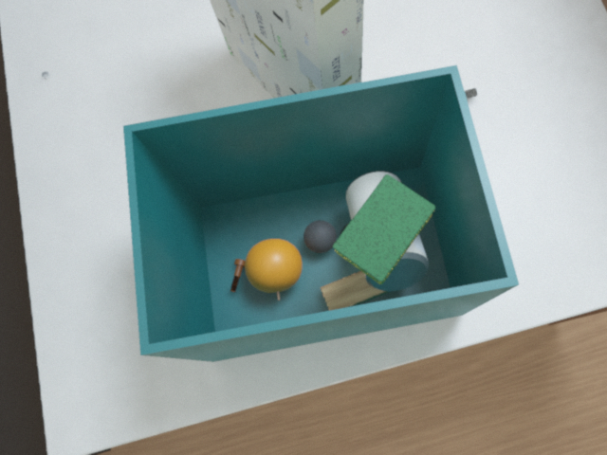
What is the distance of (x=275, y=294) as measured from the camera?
635 millimetres

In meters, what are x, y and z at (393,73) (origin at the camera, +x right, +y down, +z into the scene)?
(0.122, -0.210, 0.706)

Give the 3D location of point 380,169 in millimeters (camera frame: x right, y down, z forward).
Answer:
(97, -73, 647)

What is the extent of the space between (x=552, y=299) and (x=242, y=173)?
1.287 ft

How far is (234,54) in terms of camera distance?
0.713 metres

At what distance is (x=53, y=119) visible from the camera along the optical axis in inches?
28.84

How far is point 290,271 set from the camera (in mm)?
585

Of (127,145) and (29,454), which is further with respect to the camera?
(29,454)

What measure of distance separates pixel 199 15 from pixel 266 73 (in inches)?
7.29

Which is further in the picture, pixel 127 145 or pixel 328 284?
pixel 328 284

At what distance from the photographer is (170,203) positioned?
543 millimetres

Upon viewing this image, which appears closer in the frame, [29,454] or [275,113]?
[275,113]

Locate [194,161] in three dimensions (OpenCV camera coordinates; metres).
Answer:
(-0.111, -0.068, 0.544)

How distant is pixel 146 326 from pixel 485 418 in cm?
96.9

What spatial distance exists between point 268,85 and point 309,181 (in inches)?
5.70

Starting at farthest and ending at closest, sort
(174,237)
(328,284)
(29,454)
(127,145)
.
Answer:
1. (29,454)
2. (328,284)
3. (174,237)
4. (127,145)

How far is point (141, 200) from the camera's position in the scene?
1.508ft

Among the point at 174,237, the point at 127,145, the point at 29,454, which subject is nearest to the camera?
the point at 127,145

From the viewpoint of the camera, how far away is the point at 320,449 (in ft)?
3.827

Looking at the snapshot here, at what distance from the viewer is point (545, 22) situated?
70.7 cm

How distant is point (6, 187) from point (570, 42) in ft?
3.456

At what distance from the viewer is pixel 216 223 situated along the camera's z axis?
0.667m

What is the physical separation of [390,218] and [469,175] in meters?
0.079
